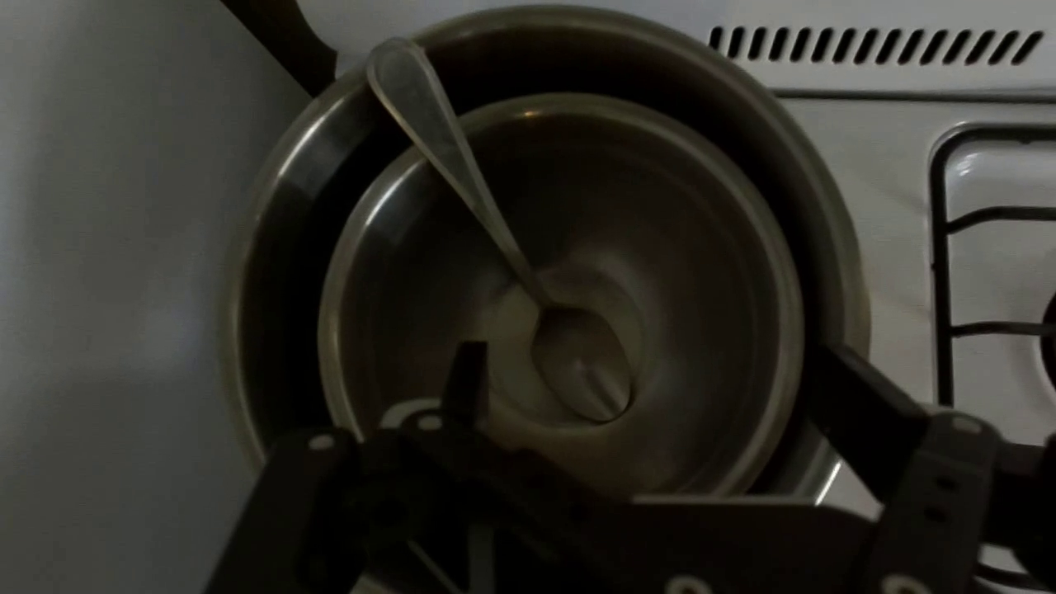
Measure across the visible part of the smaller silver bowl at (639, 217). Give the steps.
True size ≈ 17.7 cm
Opposite edges: (341, 234), (804, 341)
Size in pixels = √((804 - 341)² + (341 - 234)²) = 475 px
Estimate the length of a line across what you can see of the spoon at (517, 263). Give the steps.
True size ≈ 18.9 cm
Opposite edges: (374, 49), (618, 415)
Size in pixels = √((618 - 374)² + (415 - 49)²) = 440 px
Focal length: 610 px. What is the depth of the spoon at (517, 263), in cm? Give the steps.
Distance from the camera = focal length · true size / size in pixels = 610 · 18.9 / 440 = 26.2 cm
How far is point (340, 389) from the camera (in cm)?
23.0
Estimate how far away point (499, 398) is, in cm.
28.9
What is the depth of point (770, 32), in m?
0.311
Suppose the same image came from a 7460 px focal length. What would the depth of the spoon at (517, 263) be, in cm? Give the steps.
Distance from the camera = focal length · true size / size in pixels = 7460 · 18.9 / 440 = 320.4 cm
